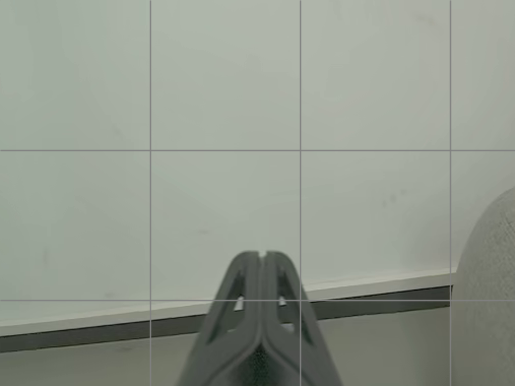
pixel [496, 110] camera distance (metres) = 0.62
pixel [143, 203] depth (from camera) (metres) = 0.74
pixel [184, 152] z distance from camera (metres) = 0.70
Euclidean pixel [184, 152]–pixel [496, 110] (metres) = 0.41
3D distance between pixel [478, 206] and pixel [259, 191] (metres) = 0.31
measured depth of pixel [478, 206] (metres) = 0.68
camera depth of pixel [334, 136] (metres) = 0.66
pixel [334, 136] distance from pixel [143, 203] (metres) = 0.30
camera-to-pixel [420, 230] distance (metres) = 0.71
